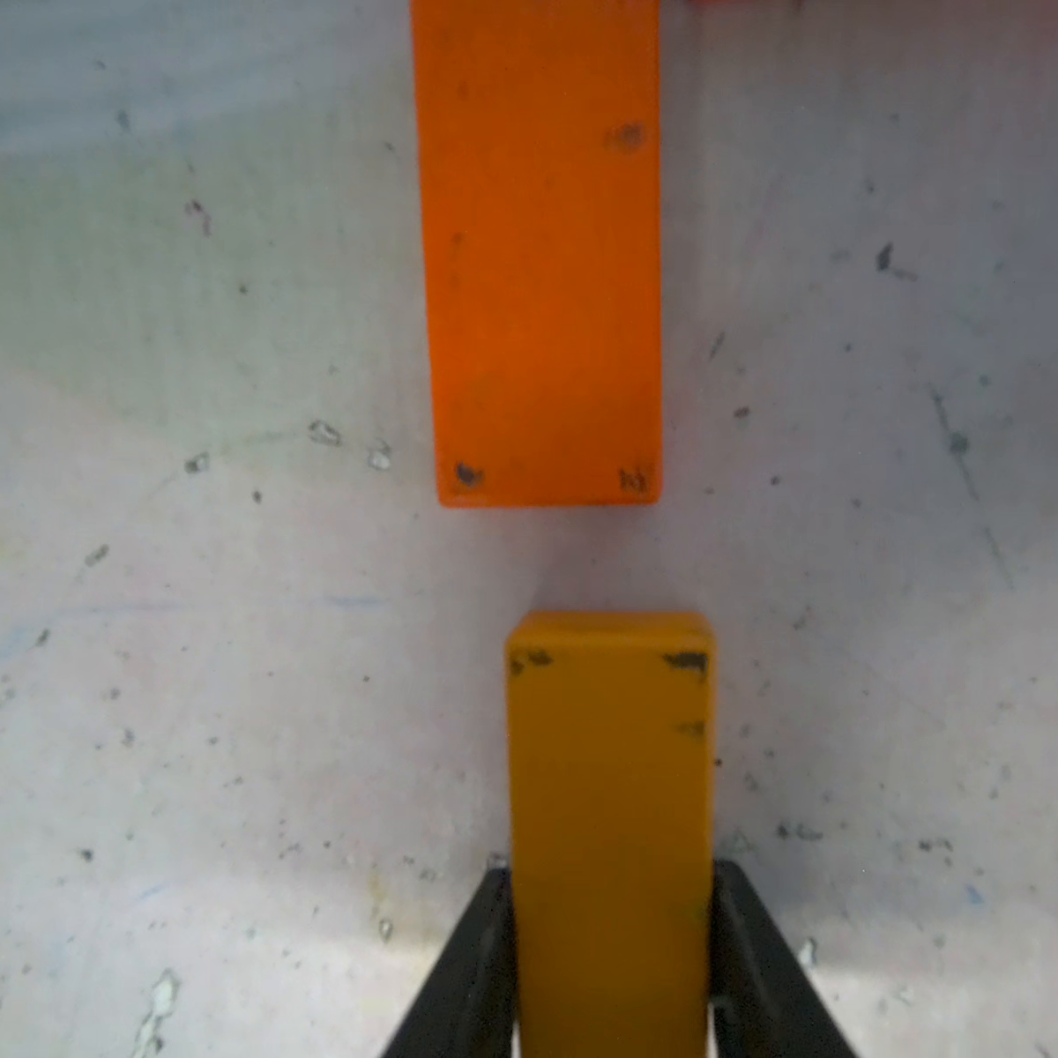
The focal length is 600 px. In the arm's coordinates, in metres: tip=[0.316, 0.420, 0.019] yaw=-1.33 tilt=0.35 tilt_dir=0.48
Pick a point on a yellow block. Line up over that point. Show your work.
Yellow block: pixel (651, 817)
Where the gripper would land: (601, 887)
Offset right in the picture ≈ 0.008 m
Offset up in the picture ≈ 0.020 m
Picture right, in the arm's axes = (cos(yaw), sin(yaw)) = (cos(-1.33), sin(-1.33)) = (0.238, -0.971)
Picture up, in the arm's axes = (-sin(yaw), cos(yaw)) = (0.971, 0.238)
Move = offset right × picture right + offset up × picture up = 0.008 × (0.238, -0.971) + 0.020 × (0.971, 0.238) = (0.021, -0.003) m
Target = tip + move = (0.316, 0.420) + (0.021, -0.003) = (0.337, 0.417) m
Distance to move = √(0.021² + (-0.003)²) = 0.021 m
Lined up already (within 0.02 m)? 0.021 ≥ 0.02, so no
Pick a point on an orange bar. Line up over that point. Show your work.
Orange bar: pixel (533, 78)
Where the gripper would land: (601, 887)
Offset right in the picture ≈ -0.007 m
Offset up in the picture ≈ 0.105 m
Picture right, in the arm's axes = (cos(yaw), sin(yaw)) = (cos(-1.33), sin(-1.33)) = (0.238, -0.971)
Picture up, in the arm's axes = (-sin(yaw), cos(yaw)) = (0.971, 0.238)
Move = offset right × picture right + offset up × picture up = -0.007 × (0.238, -0.971) + 0.105 × (0.971, 0.238) = (0.100, 0.032) m
Target = tip + move = (0.316, 0.420) + (0.100, 0.032) = (0.416, 0.452) m
Distance to move = √(0.100² + 0.032²) = 0.105 m
Lined up already (within 0.02 m)? 0.105 ≥ 0.02, so no
